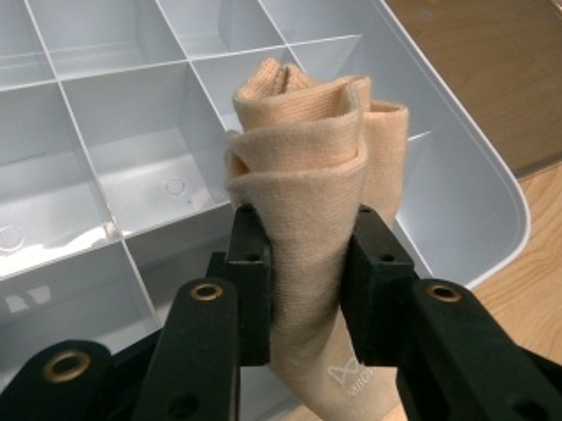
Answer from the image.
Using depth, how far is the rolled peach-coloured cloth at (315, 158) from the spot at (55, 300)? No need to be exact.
15 centimeters.

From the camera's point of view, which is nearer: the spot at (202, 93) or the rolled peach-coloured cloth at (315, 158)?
The rolled peach-coloured cloth at (315, 158).

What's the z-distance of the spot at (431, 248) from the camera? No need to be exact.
24 centimeters.

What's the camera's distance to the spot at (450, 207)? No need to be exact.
23 centimeters.

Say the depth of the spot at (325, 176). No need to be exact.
8 centimeters.

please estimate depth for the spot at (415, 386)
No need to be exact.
7 centimeters.

